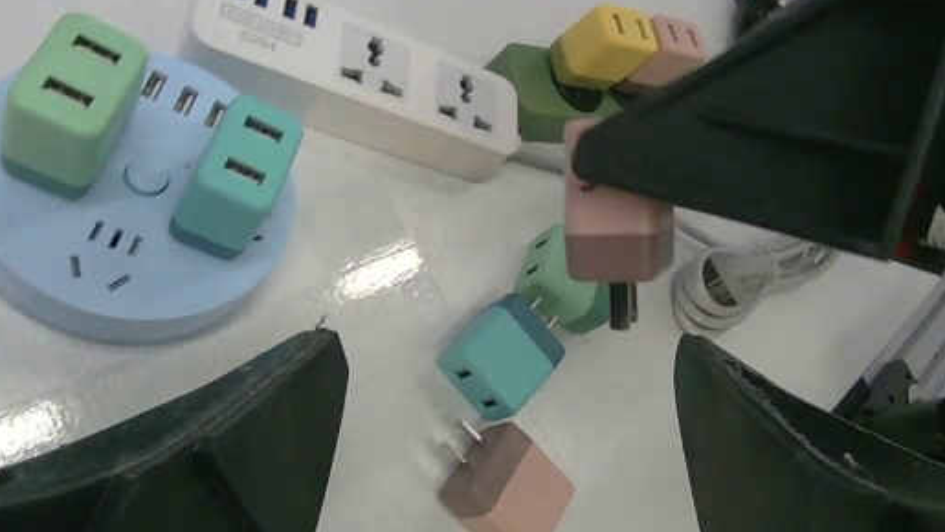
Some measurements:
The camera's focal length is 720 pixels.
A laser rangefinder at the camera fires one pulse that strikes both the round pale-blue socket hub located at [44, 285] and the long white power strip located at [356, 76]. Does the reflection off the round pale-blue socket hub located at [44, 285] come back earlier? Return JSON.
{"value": "yes"}
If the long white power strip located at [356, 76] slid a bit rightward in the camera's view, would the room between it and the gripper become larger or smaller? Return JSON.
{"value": "smaller"}
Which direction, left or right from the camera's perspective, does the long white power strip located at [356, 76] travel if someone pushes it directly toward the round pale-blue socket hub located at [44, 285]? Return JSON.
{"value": "left"}
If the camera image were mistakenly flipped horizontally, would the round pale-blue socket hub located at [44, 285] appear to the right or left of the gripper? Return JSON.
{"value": "right"}
